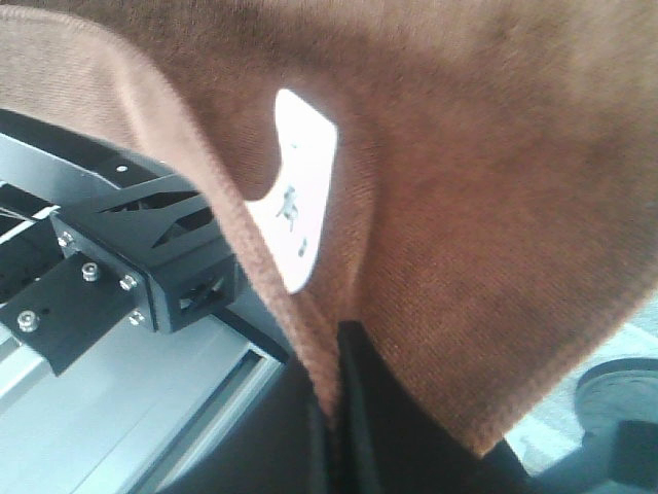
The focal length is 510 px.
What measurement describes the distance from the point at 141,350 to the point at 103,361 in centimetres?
2.6

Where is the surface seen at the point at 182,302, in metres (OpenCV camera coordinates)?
(-0.090, 0.045, 0.315)

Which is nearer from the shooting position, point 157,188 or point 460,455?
point 460,455

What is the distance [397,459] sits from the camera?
0.07 metres

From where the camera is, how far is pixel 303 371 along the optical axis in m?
0.09

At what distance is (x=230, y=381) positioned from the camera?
39.6 centimetres

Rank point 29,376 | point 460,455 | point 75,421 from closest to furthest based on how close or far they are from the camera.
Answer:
point 460,455 → point 29,376 → point 75,421

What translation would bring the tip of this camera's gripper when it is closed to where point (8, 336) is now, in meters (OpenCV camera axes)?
(-0.171, 0.026, 0.157)

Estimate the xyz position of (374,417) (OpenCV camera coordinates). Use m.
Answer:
(0.007, 0.029, 0.079)

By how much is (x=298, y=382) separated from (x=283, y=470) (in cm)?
2.5

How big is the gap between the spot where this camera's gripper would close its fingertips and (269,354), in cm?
28.9

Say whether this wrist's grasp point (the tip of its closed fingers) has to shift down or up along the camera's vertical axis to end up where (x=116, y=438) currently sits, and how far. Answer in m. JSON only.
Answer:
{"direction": "down", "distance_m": 0.110}

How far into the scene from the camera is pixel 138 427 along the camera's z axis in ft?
1.17

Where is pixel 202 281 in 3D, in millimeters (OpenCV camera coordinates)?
(-80, 33, 324)

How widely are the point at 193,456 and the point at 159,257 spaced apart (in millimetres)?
153

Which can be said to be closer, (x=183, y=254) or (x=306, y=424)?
(x=306, y=424)

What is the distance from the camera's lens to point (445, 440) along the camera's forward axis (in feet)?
0.24

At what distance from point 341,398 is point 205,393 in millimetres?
317

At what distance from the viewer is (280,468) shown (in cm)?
6.5

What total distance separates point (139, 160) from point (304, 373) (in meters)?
0.35

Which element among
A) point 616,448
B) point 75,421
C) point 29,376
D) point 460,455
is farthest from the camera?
point 75,421

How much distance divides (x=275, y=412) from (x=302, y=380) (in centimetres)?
1.1

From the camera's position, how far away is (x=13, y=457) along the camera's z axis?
32.5 centimetres

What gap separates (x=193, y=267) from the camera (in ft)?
1.03

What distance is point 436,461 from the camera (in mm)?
67

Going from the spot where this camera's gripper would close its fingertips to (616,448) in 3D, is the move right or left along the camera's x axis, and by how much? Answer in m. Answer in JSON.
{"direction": "right", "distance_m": 0.102}
